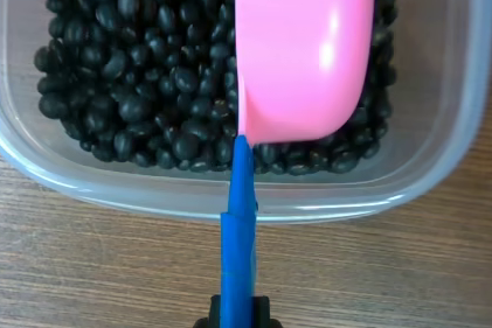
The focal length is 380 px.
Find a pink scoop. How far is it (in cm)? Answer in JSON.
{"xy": [303, 26], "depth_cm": 10.5}
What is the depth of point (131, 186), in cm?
11.8
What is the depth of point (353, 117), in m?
0.153
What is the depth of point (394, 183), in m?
0.125
